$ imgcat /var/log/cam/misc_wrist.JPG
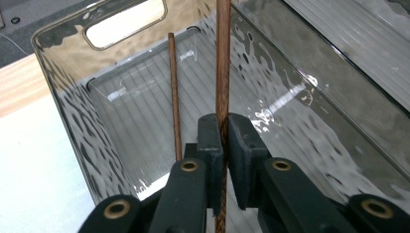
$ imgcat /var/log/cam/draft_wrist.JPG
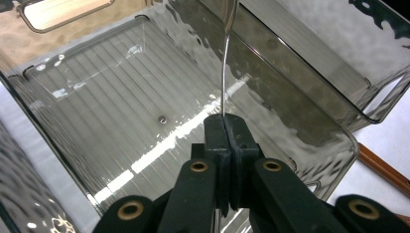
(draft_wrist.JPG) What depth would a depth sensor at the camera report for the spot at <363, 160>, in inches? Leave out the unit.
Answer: 9.1
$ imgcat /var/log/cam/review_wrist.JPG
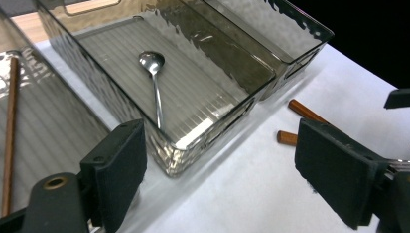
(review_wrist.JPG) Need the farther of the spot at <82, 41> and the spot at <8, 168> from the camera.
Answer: spot at <82, 41>
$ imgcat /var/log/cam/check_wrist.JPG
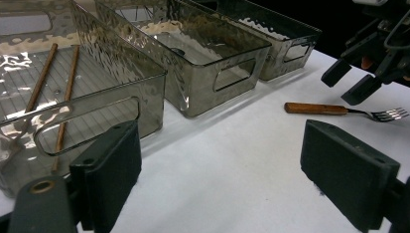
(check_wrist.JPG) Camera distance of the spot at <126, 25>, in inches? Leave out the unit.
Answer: 11.9
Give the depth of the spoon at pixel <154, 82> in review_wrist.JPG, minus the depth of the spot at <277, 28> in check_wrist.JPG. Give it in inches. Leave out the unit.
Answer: -7.1
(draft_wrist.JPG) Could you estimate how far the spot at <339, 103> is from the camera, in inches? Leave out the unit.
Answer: 6.8
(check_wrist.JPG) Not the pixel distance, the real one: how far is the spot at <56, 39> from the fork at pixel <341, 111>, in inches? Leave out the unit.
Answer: 18.5
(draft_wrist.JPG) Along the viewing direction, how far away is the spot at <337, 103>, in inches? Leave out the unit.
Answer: 6.8
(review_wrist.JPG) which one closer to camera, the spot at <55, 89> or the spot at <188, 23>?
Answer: spot at <55, 89>
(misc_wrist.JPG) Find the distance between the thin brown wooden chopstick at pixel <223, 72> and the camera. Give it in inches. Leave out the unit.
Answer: 3.5
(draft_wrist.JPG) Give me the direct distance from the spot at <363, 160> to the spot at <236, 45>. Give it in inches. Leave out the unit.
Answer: 7.3
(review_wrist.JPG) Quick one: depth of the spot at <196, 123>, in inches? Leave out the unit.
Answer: 10.9
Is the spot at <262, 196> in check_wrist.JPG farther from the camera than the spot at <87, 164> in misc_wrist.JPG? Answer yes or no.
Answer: yes
